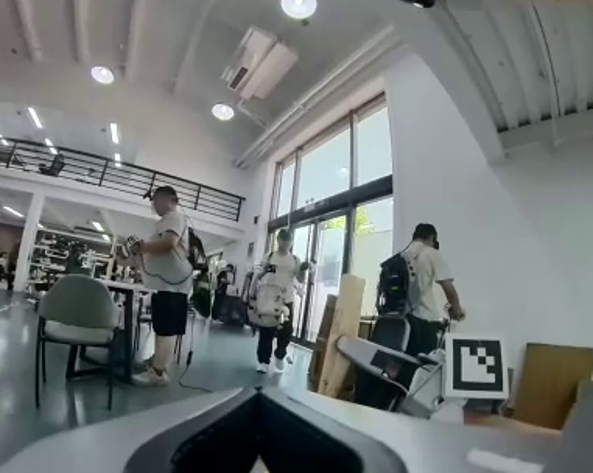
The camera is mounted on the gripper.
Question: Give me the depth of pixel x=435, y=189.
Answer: Roughly 261.0 centimetres

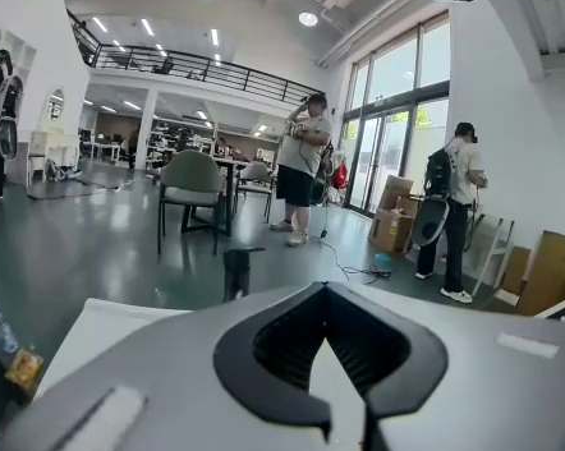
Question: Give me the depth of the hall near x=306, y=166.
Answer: Roughly 185.4 centimetres

